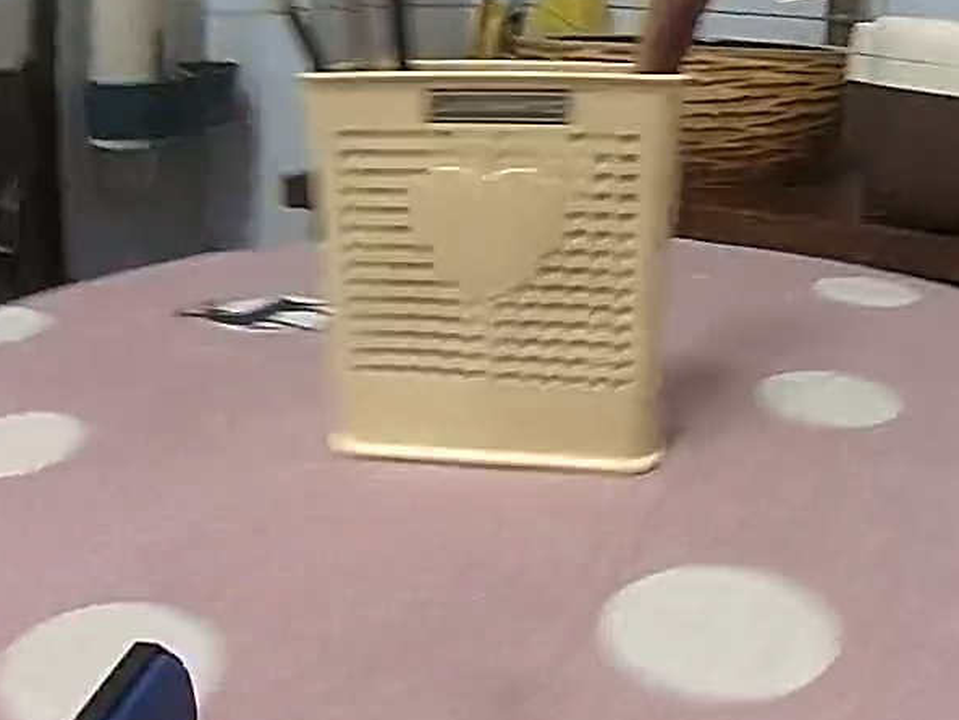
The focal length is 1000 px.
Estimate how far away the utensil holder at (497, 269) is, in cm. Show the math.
Real size ≈ 13.2 cm
Edges: (321, 255), (665, 273)
Size in the image = √((665 − 321)² + (273 − 255)²) = 344 px
Distance = focal length × real size ÷ size in the image = 1000 × 13.2 ÷ 344 = 38.4 cm
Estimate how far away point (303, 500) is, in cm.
36.7
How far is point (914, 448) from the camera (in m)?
0.420
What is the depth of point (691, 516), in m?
0.364
